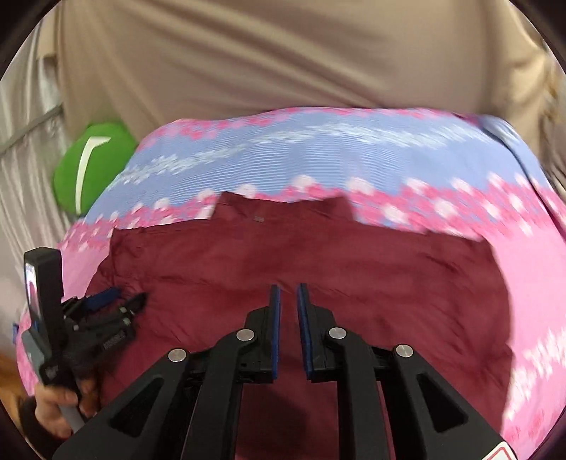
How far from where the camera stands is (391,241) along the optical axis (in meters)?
0.19

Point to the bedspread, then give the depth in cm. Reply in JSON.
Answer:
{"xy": [318, 149], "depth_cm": 38.7}

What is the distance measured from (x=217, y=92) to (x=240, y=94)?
0.07 metres

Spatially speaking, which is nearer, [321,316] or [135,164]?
[321,316]

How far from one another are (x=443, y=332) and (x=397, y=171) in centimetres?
28.3

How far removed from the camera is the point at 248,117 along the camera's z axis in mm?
529

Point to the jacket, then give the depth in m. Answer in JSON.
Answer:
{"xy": [318, 269], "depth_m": 0.183}

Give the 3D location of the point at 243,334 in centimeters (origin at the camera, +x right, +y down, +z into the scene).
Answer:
(-1.5, 3.6, 7.5)

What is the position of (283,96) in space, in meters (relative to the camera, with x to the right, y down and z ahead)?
(-0.001, -0.352, 0.463)

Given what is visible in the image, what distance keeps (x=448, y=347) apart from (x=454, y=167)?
0.34 meters

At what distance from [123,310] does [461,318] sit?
32.4 cm

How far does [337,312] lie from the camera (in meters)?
0.15

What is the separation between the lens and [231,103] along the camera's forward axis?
19.30 inches

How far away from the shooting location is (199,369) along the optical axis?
0.06m

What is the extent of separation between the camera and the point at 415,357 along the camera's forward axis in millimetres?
58

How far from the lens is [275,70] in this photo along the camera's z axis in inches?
15.62

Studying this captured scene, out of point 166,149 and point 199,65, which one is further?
point 166,149

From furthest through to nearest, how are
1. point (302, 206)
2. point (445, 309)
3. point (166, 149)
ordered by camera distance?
point (166, 149)
point (302, 206)
point (445, 309)

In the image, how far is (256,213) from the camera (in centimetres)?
30.1
